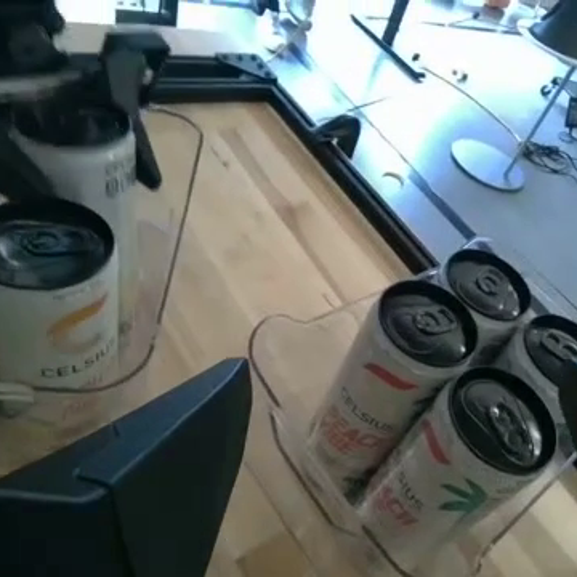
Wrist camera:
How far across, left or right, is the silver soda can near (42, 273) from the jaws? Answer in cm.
14.0 centimetres left
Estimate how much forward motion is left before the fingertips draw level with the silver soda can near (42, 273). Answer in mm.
approx. 101 millimetres
